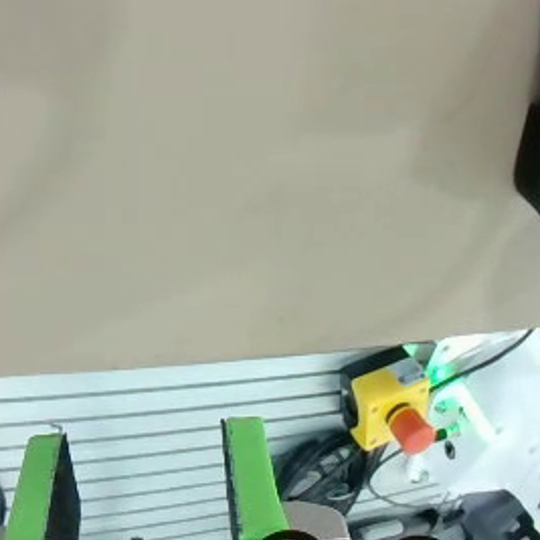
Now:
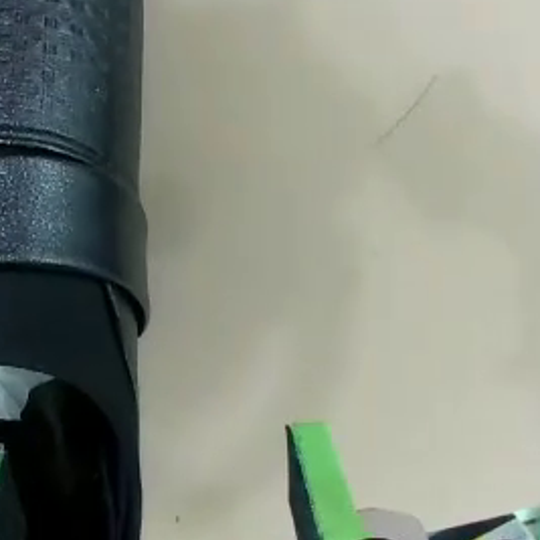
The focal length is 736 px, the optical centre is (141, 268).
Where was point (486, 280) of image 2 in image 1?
[465, 197]
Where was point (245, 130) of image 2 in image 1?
[382, 105]
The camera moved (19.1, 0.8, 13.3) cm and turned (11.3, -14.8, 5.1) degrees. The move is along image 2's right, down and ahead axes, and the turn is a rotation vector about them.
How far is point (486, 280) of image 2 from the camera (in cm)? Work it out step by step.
In image 1: (465, 197)
Lens distortion: too large to triangulate
Estimated depth ≈ 24.5 cm
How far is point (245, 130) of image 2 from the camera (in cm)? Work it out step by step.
In image 1: (382, 105)
Lens distortion: too large to triangulate
Estimated depth ≈ 21.5 cm
